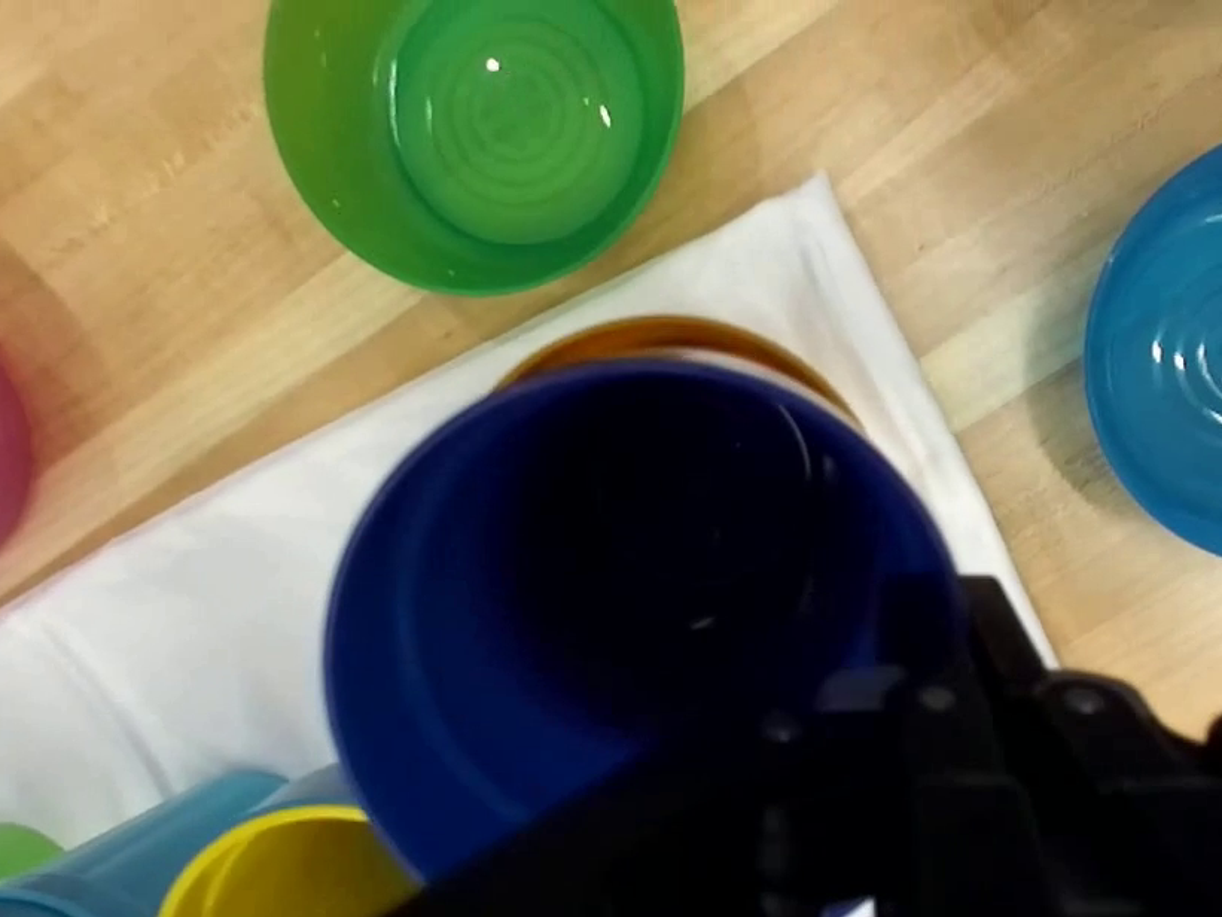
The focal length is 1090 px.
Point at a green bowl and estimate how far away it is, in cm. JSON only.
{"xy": [474, 113], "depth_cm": 34.9}
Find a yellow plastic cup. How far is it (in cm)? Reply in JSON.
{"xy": [295, 880], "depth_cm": 26.5}
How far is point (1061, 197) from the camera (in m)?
0.342
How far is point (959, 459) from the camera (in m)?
0.351
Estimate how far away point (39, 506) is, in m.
0.384
